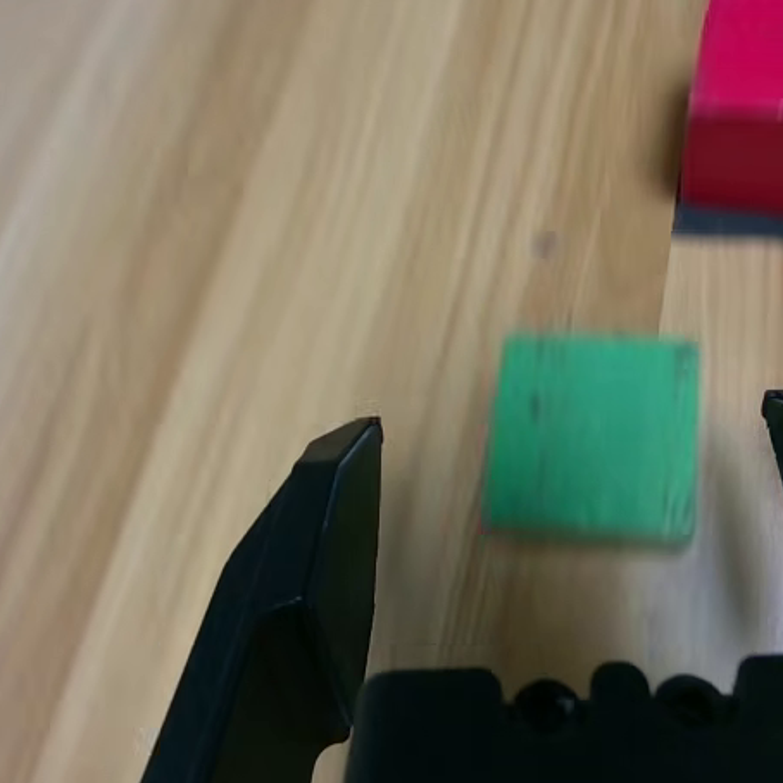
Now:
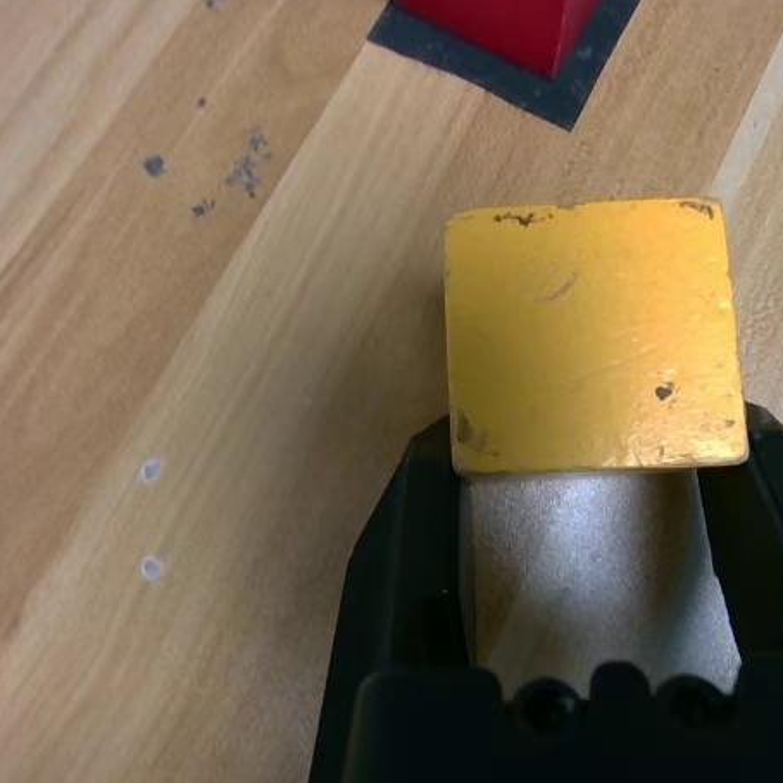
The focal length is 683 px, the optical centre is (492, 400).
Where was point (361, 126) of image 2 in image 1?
[697, 301]
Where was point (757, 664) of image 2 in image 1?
on the gripper
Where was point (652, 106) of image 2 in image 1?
out of view
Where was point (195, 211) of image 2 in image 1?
hidden
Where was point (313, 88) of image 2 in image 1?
[647, 286]
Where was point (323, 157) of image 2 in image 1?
[678, 333]
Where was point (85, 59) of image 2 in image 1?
[472, 322]
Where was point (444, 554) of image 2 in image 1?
on the gripper
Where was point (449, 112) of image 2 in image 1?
[760, 268]
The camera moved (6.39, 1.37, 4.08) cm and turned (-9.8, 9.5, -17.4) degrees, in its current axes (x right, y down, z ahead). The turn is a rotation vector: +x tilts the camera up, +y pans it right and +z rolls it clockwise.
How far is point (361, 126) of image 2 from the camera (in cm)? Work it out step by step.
Match in image 1: (697, 301)
Lens distortion: small
Corrected for the turn = (697, 301) rotated by (9.8, -9.5, 17.4) degrees = (622, 235)
Disparity in x = 622 - 361 = 261 px
Pixels from centre = 622 - 492 = 130 px
Depth = (focal length * move right - pixels from centre * move ahead) / disparity = (683 * 6.39 - 130 * 4.08) / 261 = (4364.37 - 530.4) / 261 = 3833.97 / 261 = 14.7 cm
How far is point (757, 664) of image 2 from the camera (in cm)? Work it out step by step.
Match in image 1: it moves with the camera, so can't triangulate
Depth by eye: about 6.1 cm
